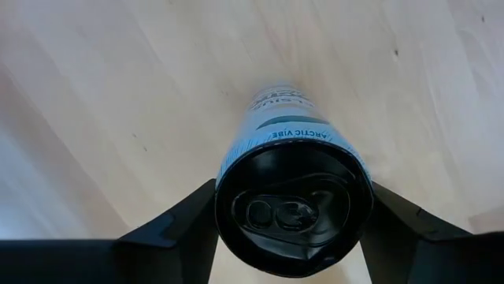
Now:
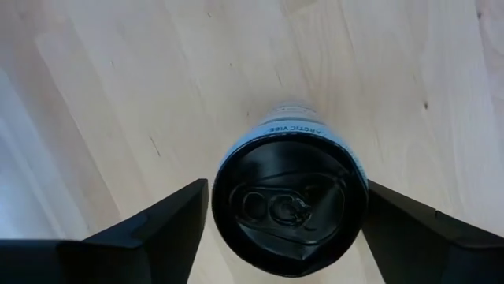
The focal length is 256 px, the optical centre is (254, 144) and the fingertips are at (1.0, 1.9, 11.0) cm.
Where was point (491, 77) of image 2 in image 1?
[459, 13]
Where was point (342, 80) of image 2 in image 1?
[313, 48]
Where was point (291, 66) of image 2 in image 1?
[261, 42]
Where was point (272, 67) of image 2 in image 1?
[242, 45]
